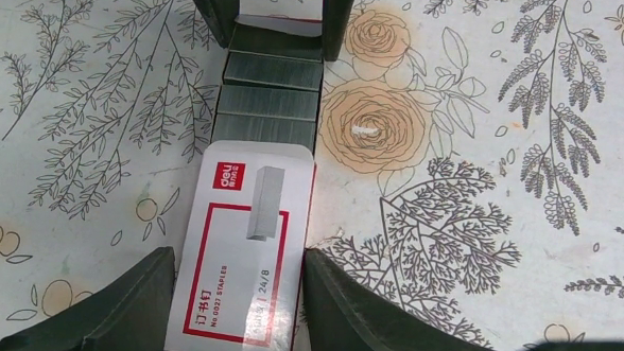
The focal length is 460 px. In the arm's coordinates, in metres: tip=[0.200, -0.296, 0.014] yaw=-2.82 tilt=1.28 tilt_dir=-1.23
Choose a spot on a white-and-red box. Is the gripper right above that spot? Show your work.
White-and-red box: at (232, 313)
Going straight down, the gripper lands at: (239, 256)
Gap right in the picture ≈ -0.001 m
Gap up in the picture ≈ -0.019 m
Picture right, in the arm's axes = (cos(yaw), sin(yaw)) = (cos(-2.82), sin(-2.82)) = (-0.949, -0.316)
Picture up, in the arm's axes = (-sin(yaw), cos(yaw)) = (0.316, -0.949)
Move = gap right × picture right + gap up × picture up = -0.001 × (-0.949, -0.316) + (-0.019) × (0.316, -0.949) = (-0.005, 0.018) m
New position = tip + move = (0.200, -0.296) + (-0.005, 0.018) = (0.195, -0.278) m
Distance to move = √((-0.005)² + 0.018²) = 0.019 m
Lined up (within 0.02 m)? 0.019 < 0.02, so yes
